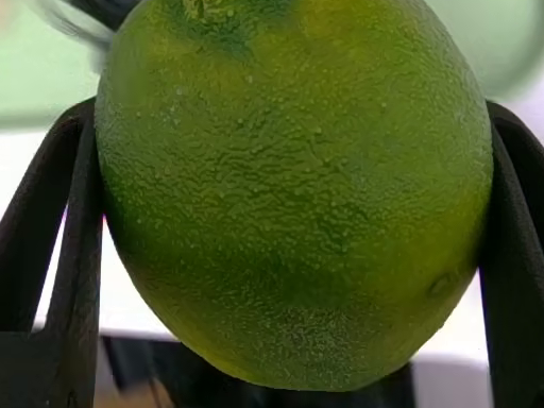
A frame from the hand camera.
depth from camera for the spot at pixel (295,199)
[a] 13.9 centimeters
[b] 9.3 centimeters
b
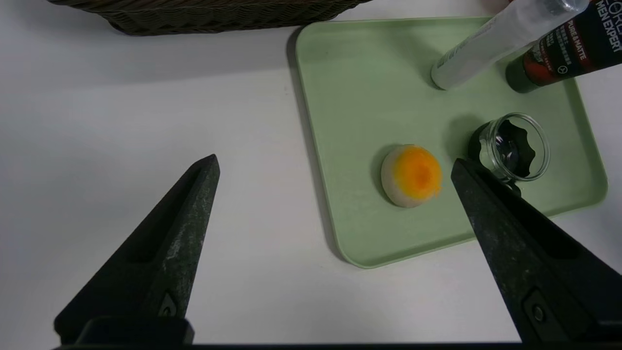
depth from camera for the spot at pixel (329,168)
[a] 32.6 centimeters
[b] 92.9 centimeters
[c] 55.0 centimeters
a
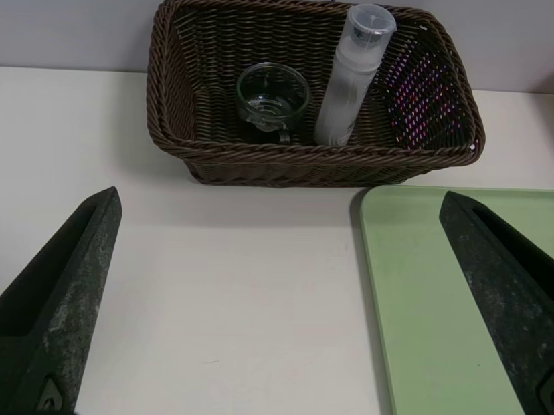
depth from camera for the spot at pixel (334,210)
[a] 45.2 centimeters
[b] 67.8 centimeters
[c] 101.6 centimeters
a
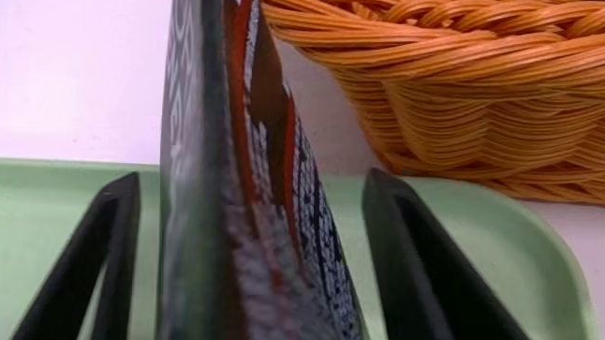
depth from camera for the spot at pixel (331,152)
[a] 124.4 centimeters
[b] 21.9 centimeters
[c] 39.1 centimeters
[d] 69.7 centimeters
b
